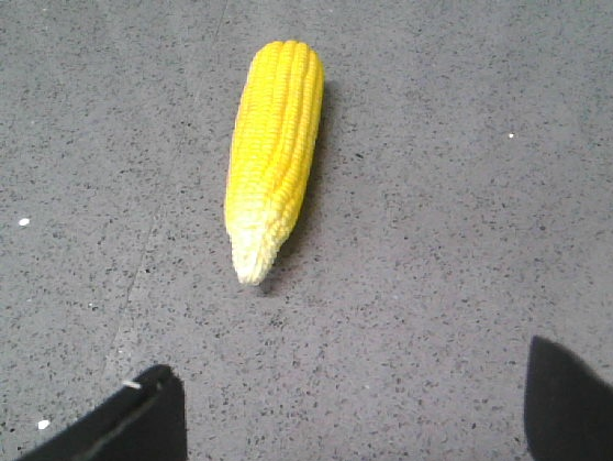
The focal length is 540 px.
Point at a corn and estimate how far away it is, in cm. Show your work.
Pixel: (275, 134)
Opposite edges: (231, 155), (309, 170)
Size in the image = √((309 - 231)² + (170 - 155)²) = 79 px
Actual size ≈ 4.5 cm
Distance from the camera = focal length · actual size / size in the image = 540 · 4.5 / 79 = 30.8 cm
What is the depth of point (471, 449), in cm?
25.3
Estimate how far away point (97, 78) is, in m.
0.411
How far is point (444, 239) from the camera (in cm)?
32.2
